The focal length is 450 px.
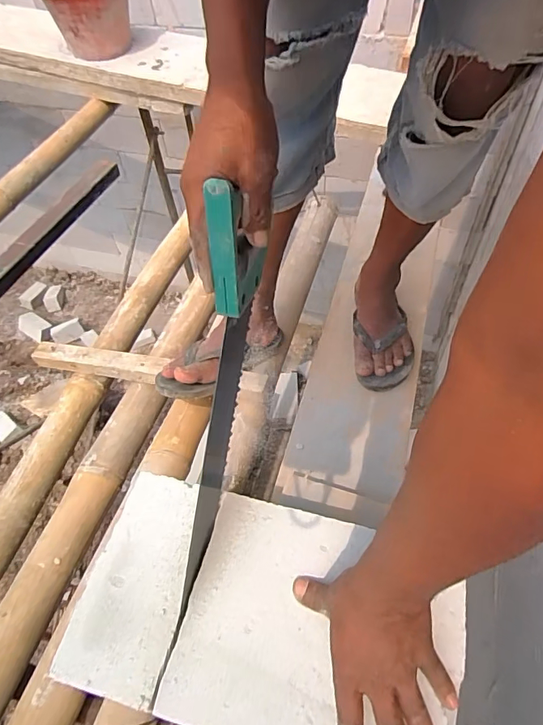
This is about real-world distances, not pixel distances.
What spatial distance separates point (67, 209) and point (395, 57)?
98.5 centimetres

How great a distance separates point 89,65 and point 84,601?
5.291ft

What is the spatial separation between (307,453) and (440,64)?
0.527 metres

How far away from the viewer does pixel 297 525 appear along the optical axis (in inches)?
18.54

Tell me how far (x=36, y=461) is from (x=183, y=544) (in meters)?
0.412

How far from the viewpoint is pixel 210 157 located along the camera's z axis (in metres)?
0.334

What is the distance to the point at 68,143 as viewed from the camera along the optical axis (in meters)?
1.476

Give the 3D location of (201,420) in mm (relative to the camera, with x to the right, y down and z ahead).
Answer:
(-121, 100, 778)

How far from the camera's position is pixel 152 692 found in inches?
15.38

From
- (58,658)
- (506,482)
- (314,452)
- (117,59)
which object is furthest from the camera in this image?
(117,59)

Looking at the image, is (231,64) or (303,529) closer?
(231,64)

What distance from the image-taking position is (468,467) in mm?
192

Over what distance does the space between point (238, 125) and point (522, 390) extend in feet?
0.887

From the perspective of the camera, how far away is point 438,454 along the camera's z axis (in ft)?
0.687

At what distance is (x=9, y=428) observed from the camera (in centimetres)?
254.4

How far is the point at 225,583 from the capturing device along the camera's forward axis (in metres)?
0.442

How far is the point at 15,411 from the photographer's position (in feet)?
8.471

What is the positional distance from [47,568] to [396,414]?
56.4cm

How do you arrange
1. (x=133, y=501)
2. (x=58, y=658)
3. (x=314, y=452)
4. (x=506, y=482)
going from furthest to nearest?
(x=314, y=452) > (x=133, y=501) > (x=58, y=658) > (x=506, y=482)

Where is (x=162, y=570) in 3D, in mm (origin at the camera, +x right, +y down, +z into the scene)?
(-109, 207, 450)

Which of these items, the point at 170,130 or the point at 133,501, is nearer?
the point at 133,501

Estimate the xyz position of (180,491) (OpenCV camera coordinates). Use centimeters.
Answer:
(-10.1, 14.2, 49.8)

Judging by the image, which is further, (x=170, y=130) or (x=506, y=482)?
(x=170, y=130)
